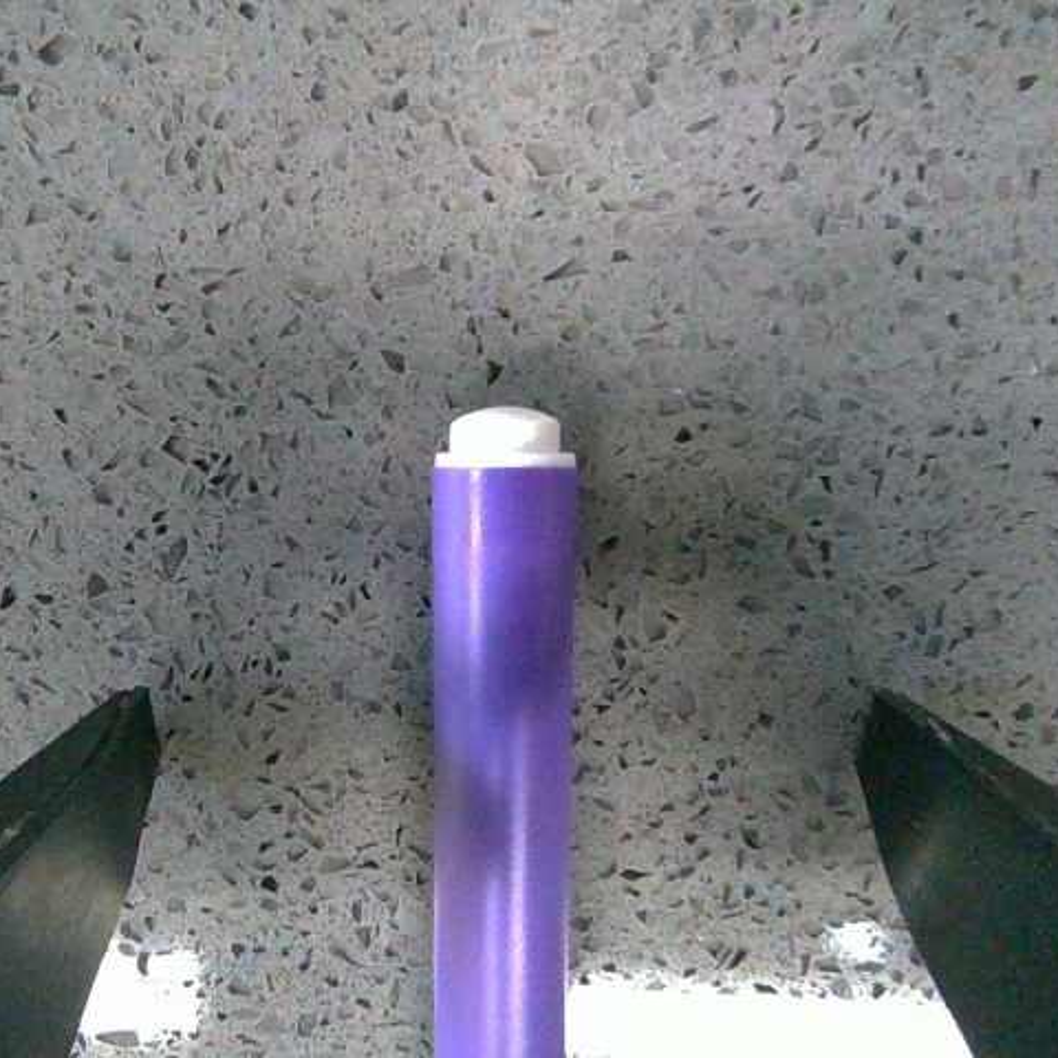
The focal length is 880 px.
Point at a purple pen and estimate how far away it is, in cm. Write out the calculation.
Position in the image: (501, 486)
Edge pixels: (437, 732), (571, 732)
Span in pixels = 571 - 437 = 134 px
Physical span ~ 1.4 cm
Depth = focal length * physical span / span in pixels = 880 * 1.4 / 134 = 9.2 cm
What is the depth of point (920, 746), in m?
0.09
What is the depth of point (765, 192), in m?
0.10
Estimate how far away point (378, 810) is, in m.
0.10
